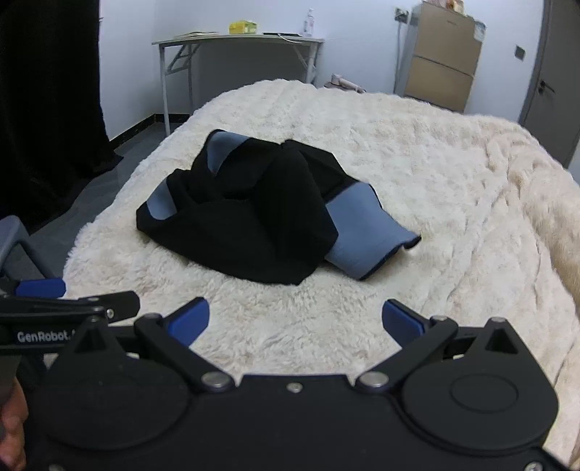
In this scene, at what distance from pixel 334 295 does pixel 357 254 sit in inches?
2.01

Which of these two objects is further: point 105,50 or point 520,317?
point 105,50

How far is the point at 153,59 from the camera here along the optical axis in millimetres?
1632

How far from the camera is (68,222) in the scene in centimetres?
113.9

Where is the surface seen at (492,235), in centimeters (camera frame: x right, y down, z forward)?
(33.1, -1.0, 36.1)

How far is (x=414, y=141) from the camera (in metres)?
0.583

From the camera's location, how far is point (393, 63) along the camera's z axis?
4.735ft

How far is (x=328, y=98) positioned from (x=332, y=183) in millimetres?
528

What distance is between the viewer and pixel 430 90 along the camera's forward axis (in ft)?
4.011

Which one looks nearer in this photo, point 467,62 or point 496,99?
point 467,62

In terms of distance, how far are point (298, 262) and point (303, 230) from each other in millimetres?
36

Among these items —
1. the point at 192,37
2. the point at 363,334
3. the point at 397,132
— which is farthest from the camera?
the point at 192,37

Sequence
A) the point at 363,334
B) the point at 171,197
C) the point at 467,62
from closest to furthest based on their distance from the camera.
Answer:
1. the point at 363,334
2. the point at 171,197
3. the point at 467,62

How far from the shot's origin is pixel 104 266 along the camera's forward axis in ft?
0.879

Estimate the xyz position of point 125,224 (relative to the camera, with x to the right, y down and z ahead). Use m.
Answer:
(-0.233, -0.024, 0.324)

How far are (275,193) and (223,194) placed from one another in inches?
2.83

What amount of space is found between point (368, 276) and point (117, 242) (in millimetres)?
313

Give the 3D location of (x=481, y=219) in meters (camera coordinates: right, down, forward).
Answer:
(0.321, -0.037, 0.381)

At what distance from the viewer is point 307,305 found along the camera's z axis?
0.893 ft

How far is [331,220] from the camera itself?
0.305 metres

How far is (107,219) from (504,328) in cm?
44.2

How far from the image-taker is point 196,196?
1.024 feet

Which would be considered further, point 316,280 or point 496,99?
point 496,99
